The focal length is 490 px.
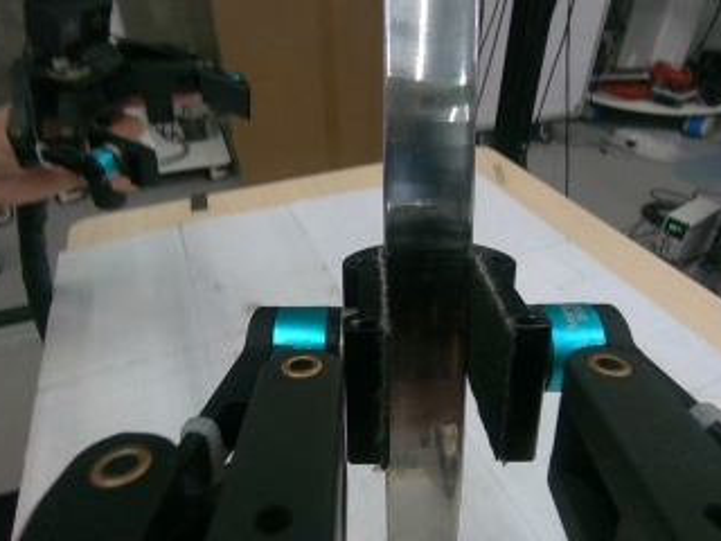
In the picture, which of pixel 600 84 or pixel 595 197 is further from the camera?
pixel 600 84

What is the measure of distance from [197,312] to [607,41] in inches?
116.15

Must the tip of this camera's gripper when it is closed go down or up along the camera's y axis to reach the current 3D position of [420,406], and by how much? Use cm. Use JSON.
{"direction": "down", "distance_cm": 1.9}

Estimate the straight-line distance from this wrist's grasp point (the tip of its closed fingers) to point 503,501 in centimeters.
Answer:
23.4

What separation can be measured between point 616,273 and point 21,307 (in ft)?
4.781

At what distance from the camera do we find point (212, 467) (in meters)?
0.063

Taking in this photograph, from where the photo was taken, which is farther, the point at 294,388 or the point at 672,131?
the point at 672,131

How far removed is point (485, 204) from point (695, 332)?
0.862 ft

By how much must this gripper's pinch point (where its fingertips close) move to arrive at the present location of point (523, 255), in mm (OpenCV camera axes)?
(155, -21, 384)

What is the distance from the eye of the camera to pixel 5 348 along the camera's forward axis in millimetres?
1334

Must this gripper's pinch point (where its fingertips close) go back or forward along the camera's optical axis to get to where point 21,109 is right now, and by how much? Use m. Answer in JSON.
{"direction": "forward", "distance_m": 0.154}

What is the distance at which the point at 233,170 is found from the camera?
2.086 m

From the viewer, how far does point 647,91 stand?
2.486 m

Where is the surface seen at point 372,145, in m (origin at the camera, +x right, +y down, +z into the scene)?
(0.053, -0.523, 2.046)

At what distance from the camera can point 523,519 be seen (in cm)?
28.2

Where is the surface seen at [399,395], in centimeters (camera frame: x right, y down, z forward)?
(0.7, 2.3, 8.9)

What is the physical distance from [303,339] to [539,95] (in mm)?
2485

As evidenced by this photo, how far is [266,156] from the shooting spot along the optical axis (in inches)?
76.81

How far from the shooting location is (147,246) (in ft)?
1.718

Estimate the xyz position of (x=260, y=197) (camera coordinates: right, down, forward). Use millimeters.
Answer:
(-129, -95, 636)

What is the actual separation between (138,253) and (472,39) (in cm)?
50.4

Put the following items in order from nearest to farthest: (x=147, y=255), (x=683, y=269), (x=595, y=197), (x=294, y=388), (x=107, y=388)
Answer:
(x=294, y=388) < (x=107, y=388) < (x=147, y=255) < (x=683, y=269) < (x=595, y=197)

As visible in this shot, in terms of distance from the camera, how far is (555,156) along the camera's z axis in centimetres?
225.5

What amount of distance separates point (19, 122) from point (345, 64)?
1729mm

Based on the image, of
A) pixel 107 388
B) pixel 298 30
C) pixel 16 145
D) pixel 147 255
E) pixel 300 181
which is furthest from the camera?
pixel 298 30

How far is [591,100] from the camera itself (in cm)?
251.3

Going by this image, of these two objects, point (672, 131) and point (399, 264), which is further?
point (672, 131)
